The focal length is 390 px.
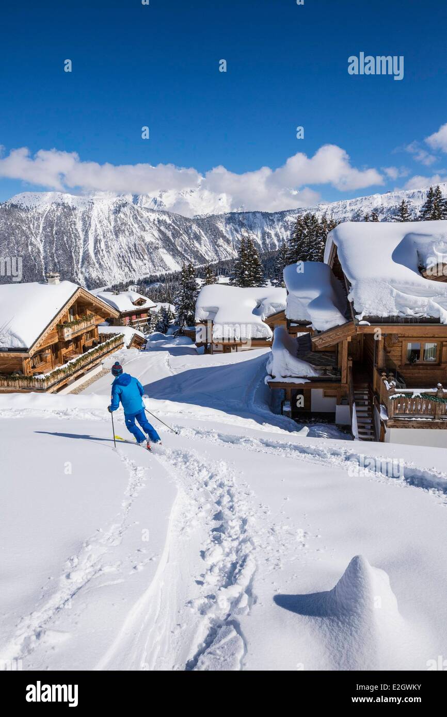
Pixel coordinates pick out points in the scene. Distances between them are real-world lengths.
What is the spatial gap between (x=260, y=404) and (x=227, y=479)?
11319mm

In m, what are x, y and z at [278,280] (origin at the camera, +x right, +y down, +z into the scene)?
(9.66, -13.74, 67.69)

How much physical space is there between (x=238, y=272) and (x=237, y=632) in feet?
171

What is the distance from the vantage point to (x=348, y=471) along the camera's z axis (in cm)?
722

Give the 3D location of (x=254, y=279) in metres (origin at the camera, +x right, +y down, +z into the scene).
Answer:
(4.11, -10.54, 51.59)

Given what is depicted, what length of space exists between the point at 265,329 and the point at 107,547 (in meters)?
32.4

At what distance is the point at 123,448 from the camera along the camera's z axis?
29.3 feet

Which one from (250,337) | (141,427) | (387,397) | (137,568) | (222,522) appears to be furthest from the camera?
(250,337)

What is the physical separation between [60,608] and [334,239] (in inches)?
687

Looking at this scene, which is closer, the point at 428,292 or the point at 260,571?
the point at 260,571

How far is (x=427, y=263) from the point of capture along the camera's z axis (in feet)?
47.5

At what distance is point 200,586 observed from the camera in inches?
161

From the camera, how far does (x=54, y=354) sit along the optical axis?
2802 centimetres

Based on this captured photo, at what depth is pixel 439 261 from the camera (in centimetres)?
1431

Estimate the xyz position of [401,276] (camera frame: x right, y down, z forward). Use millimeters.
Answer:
(6532, -2997, 14109)

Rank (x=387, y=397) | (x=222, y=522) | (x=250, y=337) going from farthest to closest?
1. (x=250, y=337)
2. (x=387, y=397)
3. (x=222, y=522)

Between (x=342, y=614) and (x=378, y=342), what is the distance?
42.5ft

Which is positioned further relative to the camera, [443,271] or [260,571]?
[443,271]

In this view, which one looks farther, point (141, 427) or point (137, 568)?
point (141, 427)

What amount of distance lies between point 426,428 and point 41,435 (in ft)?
38.3

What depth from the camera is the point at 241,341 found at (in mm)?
36188

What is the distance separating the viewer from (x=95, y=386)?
2716 centimetres

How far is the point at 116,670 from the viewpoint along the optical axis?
2873mm
